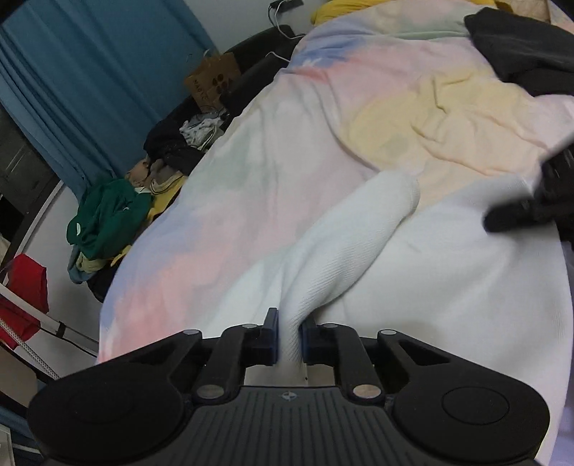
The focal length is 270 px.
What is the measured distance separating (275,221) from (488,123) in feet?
1.123

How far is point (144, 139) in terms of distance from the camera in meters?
1.326

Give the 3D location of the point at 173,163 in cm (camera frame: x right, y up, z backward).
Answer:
(-51.3, 36.7, -102.2)

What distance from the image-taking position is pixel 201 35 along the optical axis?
127.6cm

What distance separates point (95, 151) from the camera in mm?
1110

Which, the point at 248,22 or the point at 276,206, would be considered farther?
the point at 248,22

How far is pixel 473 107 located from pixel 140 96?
1.628 meters

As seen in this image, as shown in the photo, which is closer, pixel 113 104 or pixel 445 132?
pixel 445 132

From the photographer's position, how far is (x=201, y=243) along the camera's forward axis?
1.127 ft

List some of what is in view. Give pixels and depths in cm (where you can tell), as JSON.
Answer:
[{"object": "pastel tie-dye bedspread", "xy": [233, 201]}, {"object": "dark garment", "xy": [520, 50]}, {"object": "green garment", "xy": [108, 219], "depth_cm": 94.9}, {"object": "brown paper bag", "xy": [212, 79], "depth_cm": 124.8}, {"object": "red cloth", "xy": [25, 294]}, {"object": "white ribbed garment", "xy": [359, 247]}]

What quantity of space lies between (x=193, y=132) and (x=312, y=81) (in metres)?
0.872

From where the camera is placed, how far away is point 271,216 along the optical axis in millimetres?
328

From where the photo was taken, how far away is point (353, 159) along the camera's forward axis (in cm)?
33.9

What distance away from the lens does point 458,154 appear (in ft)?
0.904

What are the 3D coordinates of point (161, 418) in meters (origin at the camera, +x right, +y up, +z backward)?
(-0.031, -0.039, -0.048)

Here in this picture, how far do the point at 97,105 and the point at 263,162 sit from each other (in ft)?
4.606

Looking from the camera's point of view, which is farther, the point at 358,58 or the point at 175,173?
the point at 175,173

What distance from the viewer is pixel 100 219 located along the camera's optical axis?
946 mm
